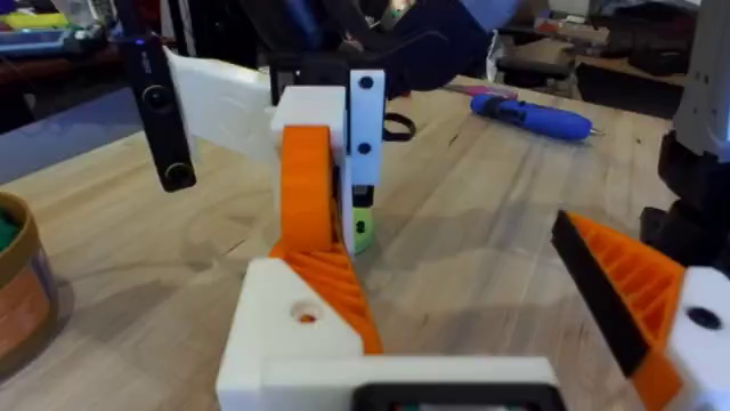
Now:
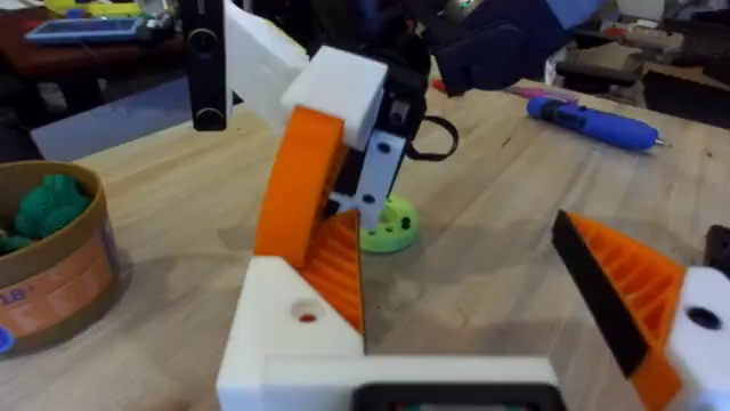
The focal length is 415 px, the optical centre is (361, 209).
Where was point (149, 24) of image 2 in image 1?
[78, 35]
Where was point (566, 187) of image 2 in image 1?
[512, 180]
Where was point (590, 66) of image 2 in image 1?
[527, 62]
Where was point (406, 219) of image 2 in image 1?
[361, 223]
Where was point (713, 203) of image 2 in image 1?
[644, 186]
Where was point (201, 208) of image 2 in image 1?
[147, 227]
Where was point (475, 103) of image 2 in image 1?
[422, 102]
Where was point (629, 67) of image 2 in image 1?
[562, 61]
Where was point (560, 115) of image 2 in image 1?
[502, 111]
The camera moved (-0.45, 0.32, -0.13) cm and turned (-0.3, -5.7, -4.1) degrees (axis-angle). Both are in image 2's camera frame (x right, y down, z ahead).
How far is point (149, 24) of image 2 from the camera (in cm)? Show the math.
In image 1: (78, 35)
Lens distortion: small
With the camera's turn undone = (78, 35) rotated by (0.3, 5.7, 4.1) degrees = (146, 25)
Disparity in x = 146 - 149 = -3 px, too small to triangulate
Depth ≈ 131.6 cm
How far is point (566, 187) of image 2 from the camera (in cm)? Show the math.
In image 1: (512, 180)
Lens distortion: small
With the camera's turn undone = (512, 180) rotated by (0.3, 5.7, 4.1) degrees = (563, 189)
Disparity in x = 563 - 566 = -3 px, too small to triangulate
Depth ≈ 57.1 cm
